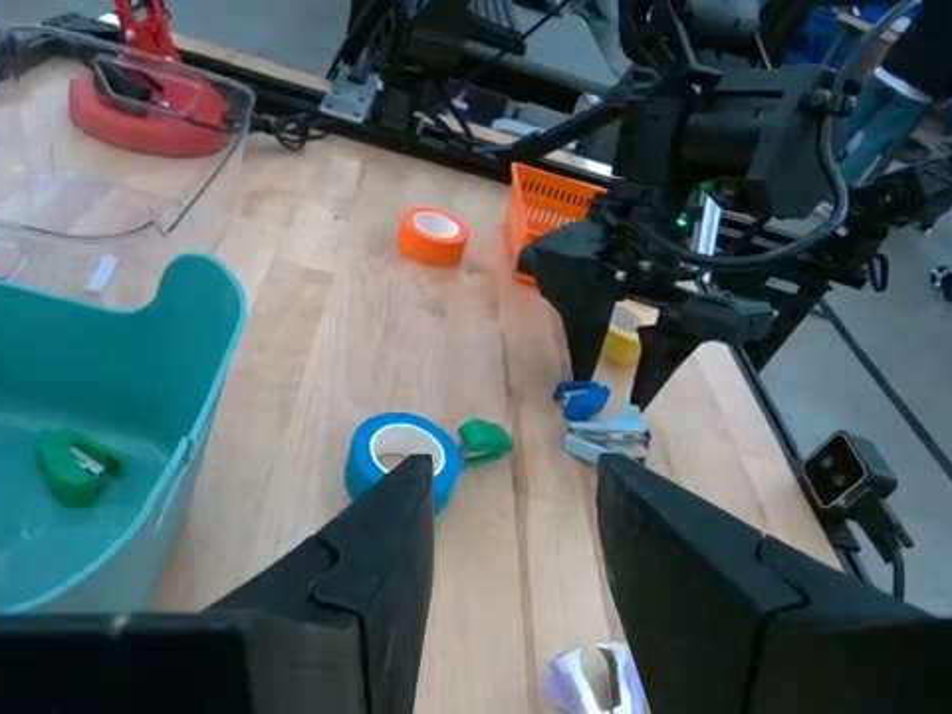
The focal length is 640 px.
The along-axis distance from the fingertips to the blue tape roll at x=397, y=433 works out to 0.23m.
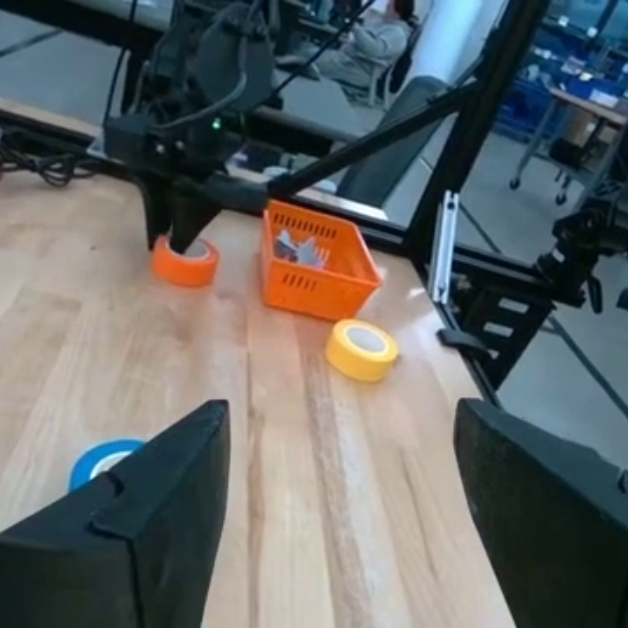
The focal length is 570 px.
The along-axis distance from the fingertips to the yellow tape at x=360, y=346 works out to 0.36m.
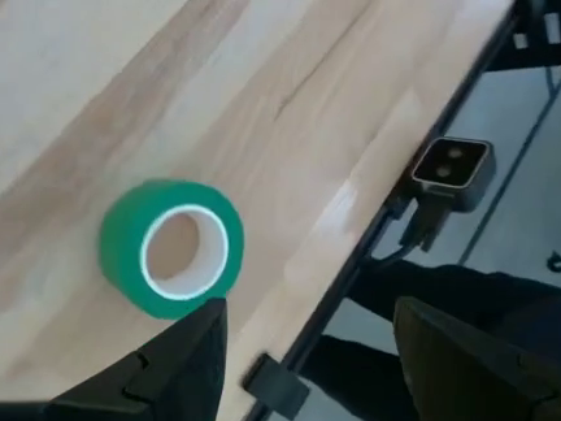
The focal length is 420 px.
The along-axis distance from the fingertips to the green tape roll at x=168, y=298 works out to 0.06m.
